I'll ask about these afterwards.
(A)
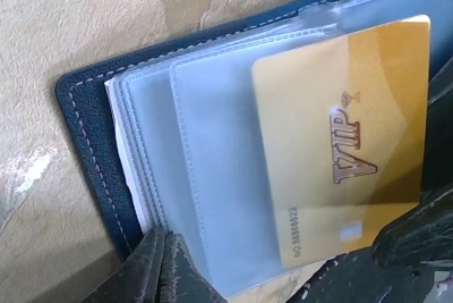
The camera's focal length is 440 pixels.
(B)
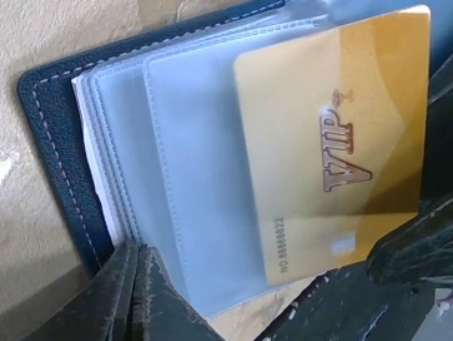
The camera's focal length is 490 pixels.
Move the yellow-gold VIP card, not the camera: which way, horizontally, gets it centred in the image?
left
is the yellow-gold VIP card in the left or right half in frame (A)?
right
